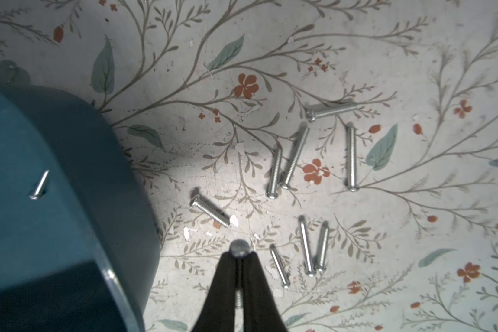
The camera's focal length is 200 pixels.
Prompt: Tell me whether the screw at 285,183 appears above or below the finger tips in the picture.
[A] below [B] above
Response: B

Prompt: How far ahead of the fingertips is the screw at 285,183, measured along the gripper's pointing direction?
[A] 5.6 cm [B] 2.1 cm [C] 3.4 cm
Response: A

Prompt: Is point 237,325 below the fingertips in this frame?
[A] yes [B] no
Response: A

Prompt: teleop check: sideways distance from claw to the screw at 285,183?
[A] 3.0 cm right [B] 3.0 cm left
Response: A

